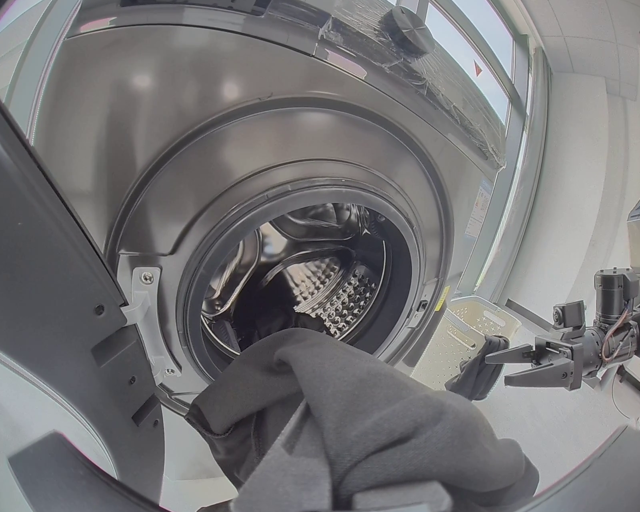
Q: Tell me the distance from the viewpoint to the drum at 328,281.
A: 611 millimeters
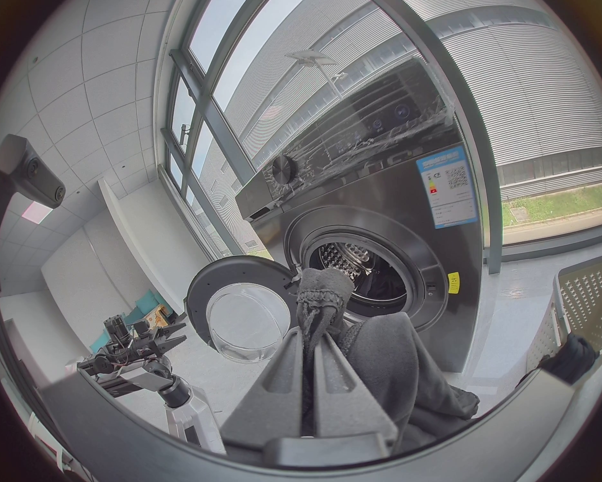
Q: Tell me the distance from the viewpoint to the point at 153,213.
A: 2948 millimeters
